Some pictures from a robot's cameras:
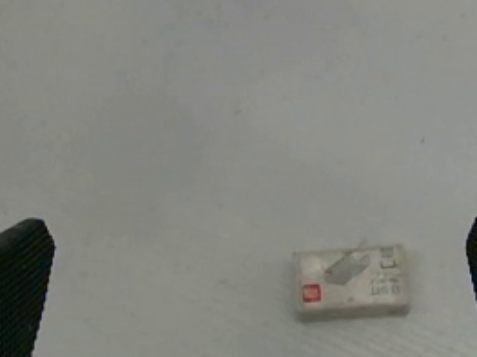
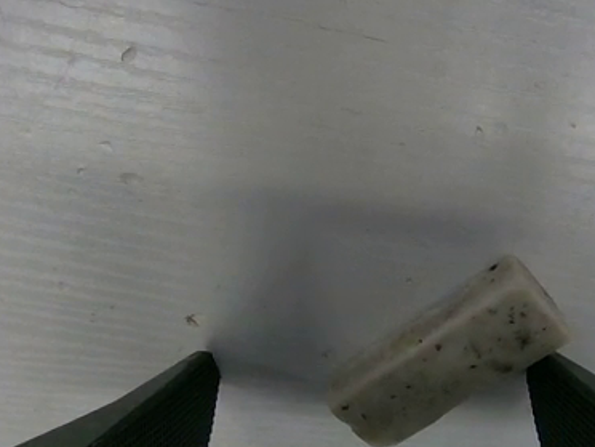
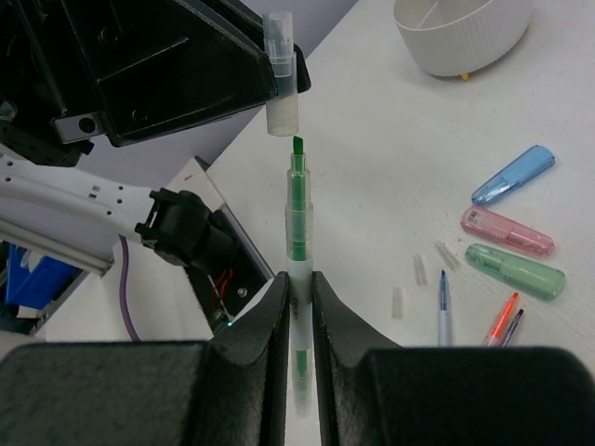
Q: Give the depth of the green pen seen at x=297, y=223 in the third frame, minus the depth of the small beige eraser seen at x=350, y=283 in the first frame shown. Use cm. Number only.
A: -20.1
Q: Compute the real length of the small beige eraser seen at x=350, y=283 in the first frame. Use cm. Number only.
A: 5.3
